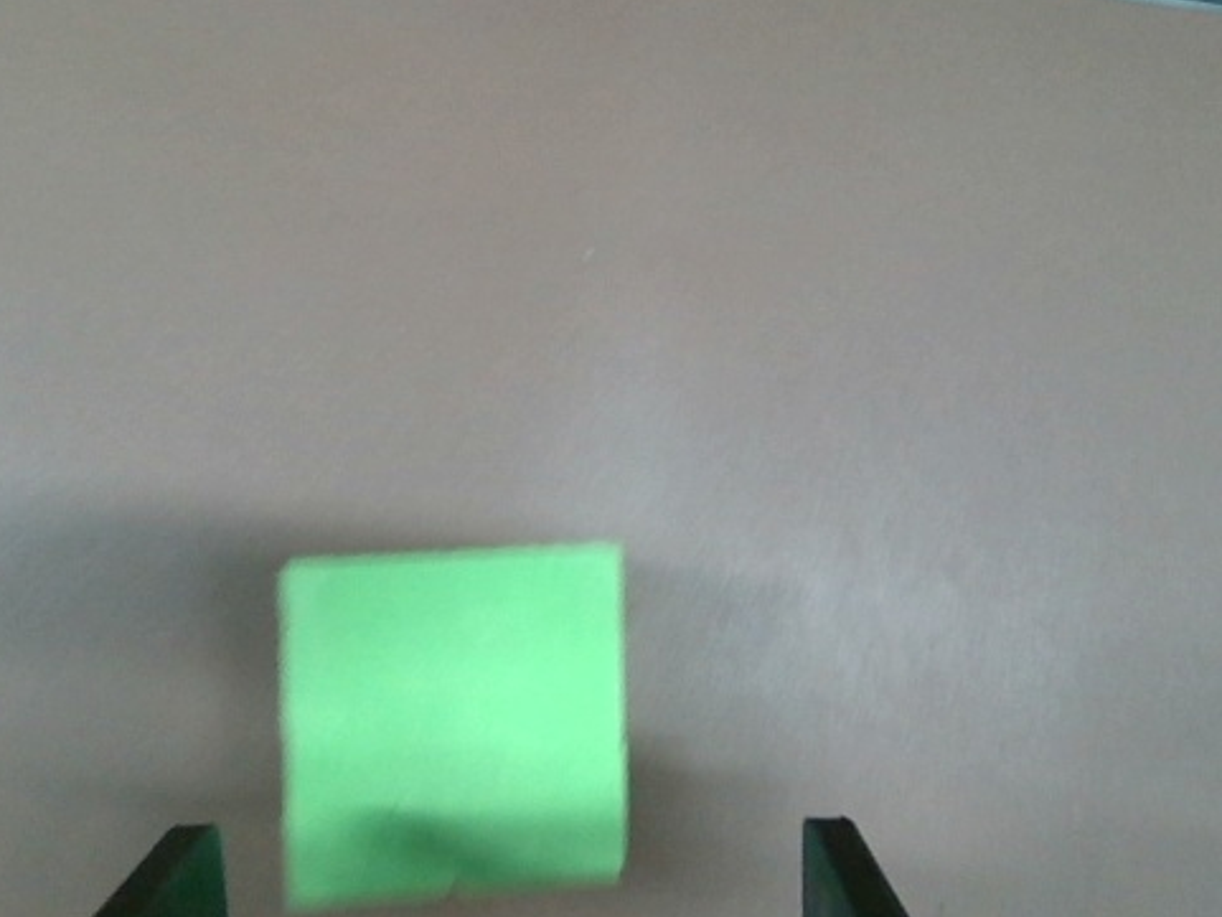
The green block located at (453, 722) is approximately 6.0 cm in width.
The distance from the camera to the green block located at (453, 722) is 17.1 cm.
